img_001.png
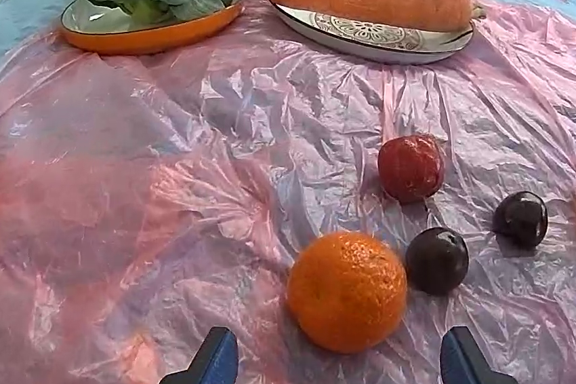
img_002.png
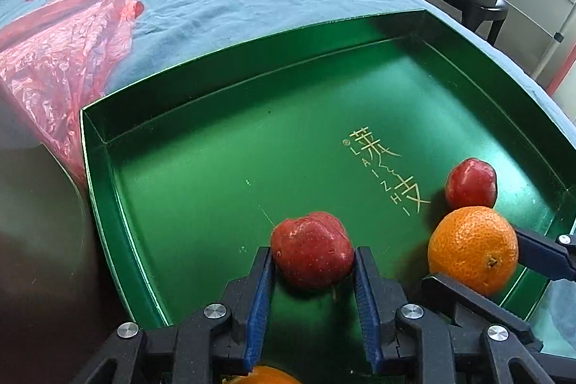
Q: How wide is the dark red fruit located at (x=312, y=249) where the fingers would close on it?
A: 29mm.
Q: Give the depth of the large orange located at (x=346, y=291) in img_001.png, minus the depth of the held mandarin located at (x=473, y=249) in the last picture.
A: 35mm.
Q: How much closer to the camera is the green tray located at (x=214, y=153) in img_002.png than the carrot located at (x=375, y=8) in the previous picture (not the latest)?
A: 147mm.
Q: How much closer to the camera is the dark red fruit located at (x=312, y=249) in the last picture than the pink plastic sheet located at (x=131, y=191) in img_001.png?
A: 65mm.
